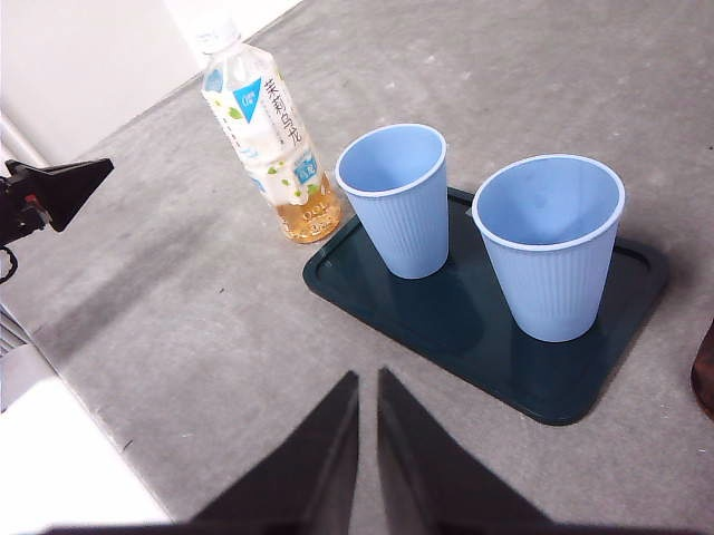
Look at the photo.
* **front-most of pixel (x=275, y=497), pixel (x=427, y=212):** pixel (x=275, y=497)
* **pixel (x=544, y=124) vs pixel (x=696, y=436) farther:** pixel (x=544, y=124)
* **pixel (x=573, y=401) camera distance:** 12.2 inches
